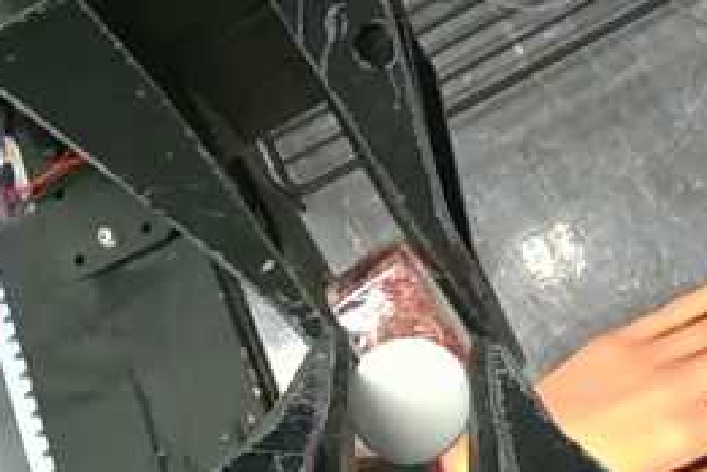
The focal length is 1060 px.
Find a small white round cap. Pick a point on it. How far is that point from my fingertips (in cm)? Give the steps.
Where the fingertips would meet: pixel (417, 367), depth ≈ 14.9 cm
Small white round cap: pixel (410, 400), depth ≈ 13.1 cm
Ahead = object depth − fingertip depth = 13.1 − 14.9 = -1.8 cm
Right of the fingertips ≈ -0.1 cm
Down from the fingertips ≈ 0.1 cm
Total distance = √(ahead² + right² + down²) = √((-1.8)² + (-0.1)² + 0.1²) = 1.8 cm
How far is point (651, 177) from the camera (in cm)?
51.5
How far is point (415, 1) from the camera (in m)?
0.560
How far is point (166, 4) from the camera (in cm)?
19.4
